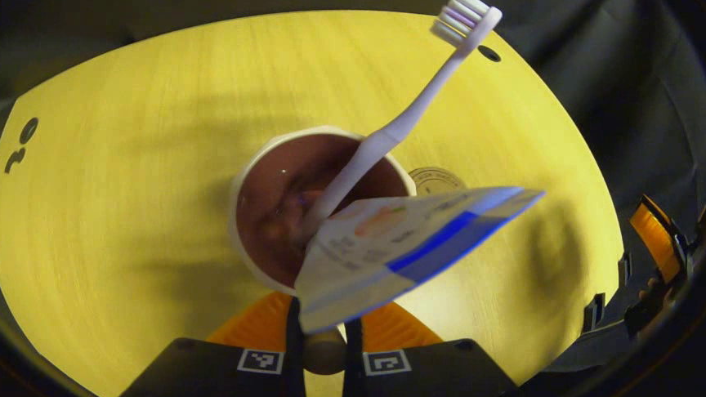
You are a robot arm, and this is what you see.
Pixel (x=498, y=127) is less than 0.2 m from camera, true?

no

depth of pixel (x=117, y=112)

Close to 18.5 cm.

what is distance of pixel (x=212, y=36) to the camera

Estimated at 24.0 cm.

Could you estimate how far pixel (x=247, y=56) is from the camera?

Depth: 24.4 cm.

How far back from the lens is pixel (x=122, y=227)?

Somewhere near 16.8 cm.

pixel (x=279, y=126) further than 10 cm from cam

yes

